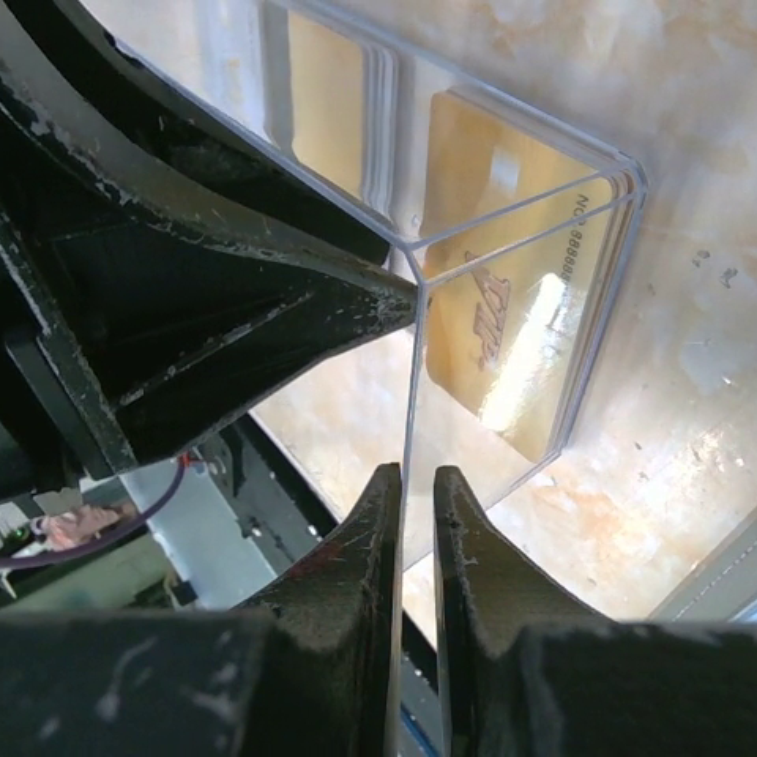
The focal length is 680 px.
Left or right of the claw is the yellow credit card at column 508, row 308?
right

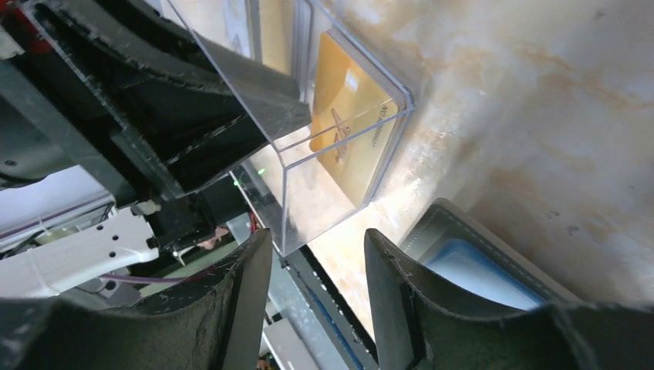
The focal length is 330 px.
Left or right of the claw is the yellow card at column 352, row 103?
right

